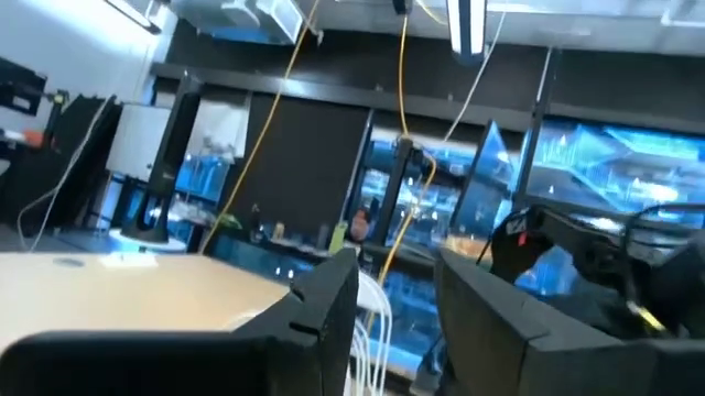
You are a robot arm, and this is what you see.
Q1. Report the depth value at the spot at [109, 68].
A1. Approximately 3.92 meters

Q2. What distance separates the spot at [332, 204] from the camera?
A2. Approximately 3.73 meters

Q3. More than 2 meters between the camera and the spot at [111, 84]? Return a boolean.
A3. True

